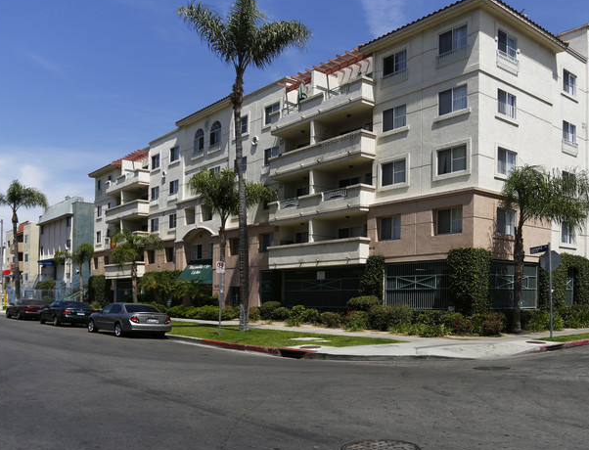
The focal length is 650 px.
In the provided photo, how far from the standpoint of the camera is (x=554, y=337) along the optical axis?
934 inches

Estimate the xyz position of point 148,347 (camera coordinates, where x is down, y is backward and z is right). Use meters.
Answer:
(4.13, -22.92, -4.92)

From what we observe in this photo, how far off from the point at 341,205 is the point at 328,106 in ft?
19.0

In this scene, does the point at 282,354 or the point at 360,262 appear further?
the point at 360,262

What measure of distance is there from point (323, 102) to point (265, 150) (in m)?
7.40

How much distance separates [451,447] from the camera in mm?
7433

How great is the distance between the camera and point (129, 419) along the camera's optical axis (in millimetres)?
9471

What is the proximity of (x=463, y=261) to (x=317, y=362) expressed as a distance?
11.5m

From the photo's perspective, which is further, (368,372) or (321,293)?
(321,293)

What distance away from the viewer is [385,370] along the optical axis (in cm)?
1537

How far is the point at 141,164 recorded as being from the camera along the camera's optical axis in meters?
61.0

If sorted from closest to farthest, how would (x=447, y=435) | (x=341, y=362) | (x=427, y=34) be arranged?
1. (x=447, y=435)
2. (x=341, y=362)
3. (x=427, y=34)

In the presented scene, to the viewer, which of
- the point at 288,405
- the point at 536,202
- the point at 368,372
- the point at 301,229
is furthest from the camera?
the point at 301,229

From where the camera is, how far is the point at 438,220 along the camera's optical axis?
97.4 ft

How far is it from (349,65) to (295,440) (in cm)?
3201

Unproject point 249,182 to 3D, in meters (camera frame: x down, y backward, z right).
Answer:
(-2.71, -41.20, -2.76)

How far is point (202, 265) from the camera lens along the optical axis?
47.6 meters

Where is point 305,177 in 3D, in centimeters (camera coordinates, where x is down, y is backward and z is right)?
(-287, -3896, 70)

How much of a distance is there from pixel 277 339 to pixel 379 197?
11.0m

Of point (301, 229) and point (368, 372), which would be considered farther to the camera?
point (301, 229)

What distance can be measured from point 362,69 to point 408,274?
12.5 meters

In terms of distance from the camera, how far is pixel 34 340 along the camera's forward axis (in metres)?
25.1

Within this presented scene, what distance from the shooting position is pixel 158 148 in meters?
56.2
